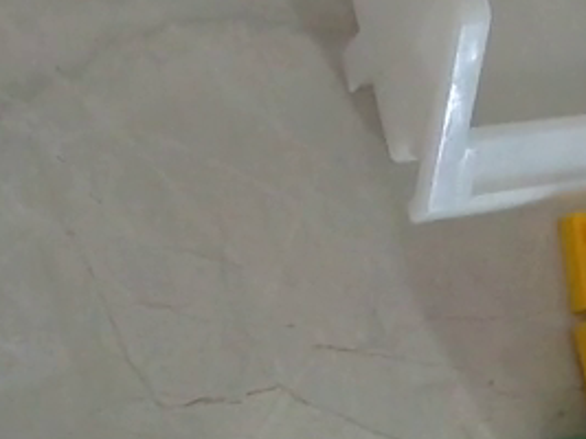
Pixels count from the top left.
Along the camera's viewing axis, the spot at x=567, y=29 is 32 centimeters out.
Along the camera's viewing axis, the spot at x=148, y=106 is 27 centimeters out.
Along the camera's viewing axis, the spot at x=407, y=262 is 28 centimeters out.
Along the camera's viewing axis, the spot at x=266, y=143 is 27 centimeters out.
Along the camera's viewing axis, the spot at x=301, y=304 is 26 centimeters out.
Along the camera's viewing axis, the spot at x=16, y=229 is 25 centimeters out.
